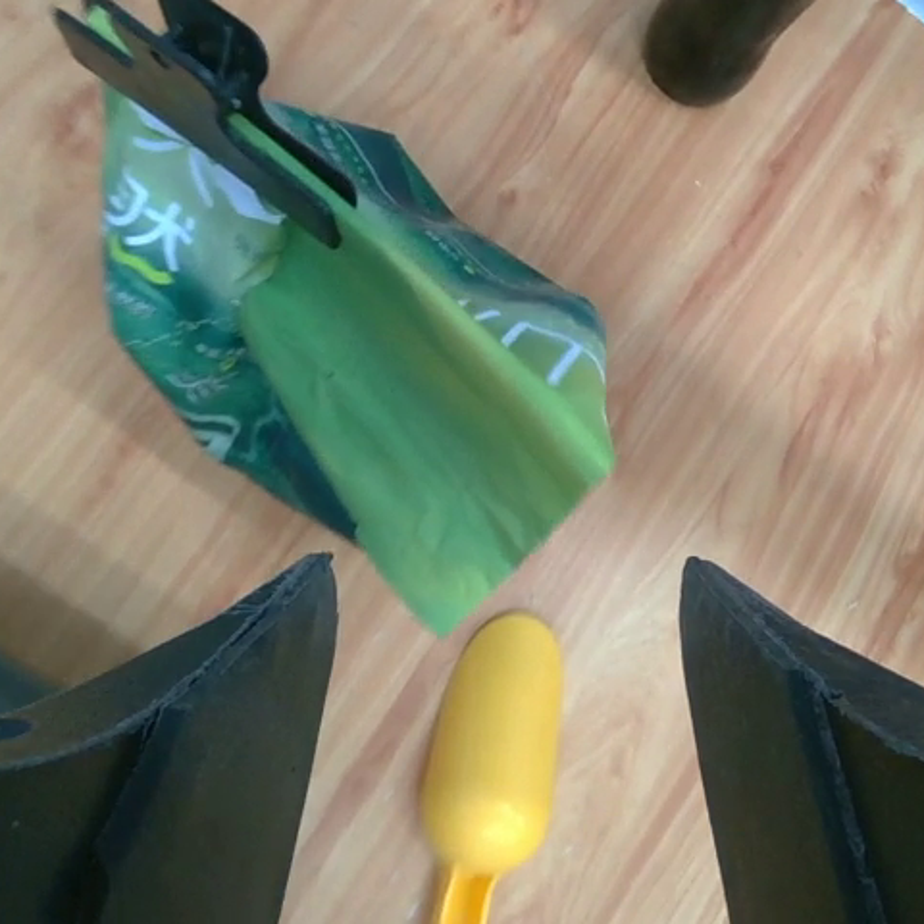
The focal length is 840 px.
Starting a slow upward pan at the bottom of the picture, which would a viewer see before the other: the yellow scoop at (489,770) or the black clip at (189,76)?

The yellow scoop.

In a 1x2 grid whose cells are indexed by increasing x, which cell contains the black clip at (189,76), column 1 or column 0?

Column 0.

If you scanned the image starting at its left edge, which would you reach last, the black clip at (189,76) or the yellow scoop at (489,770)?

The yellow scoop.

